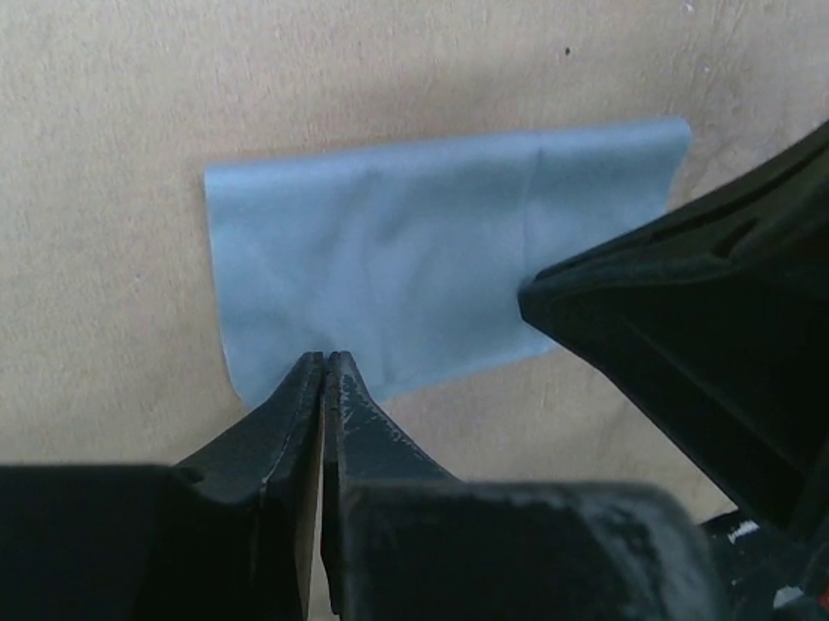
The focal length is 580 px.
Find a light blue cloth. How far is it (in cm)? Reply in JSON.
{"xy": [391, 253], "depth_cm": 15.5}
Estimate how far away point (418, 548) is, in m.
0.030
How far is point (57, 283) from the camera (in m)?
0.131
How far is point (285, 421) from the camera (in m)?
0.095
